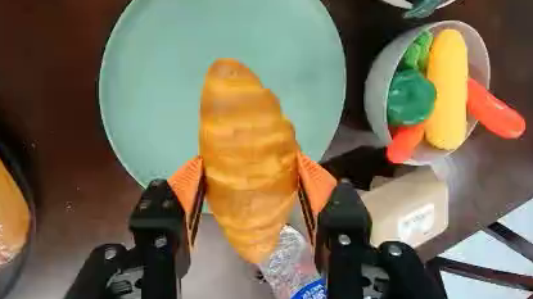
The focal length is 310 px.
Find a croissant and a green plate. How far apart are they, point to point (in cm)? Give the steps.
Croissant: pixel (248, 148), depth ~ 17.1 cm
Green plate: pixel (217, 7), depth ~ 28.7 cm
Difference across the image ~ 12.4 cm
Depth difference = 28.7 - 17.1 = 11.6 cm
Distance = sqrt(difference across the image**2 + depth difference**2) = sqrt(12.4**2 + 11.6**2) = 17.0 cm
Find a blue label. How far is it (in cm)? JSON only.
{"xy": [311, 294], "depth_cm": 28.2}
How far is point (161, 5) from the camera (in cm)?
26.6
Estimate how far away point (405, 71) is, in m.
0.329
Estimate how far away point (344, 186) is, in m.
0.153
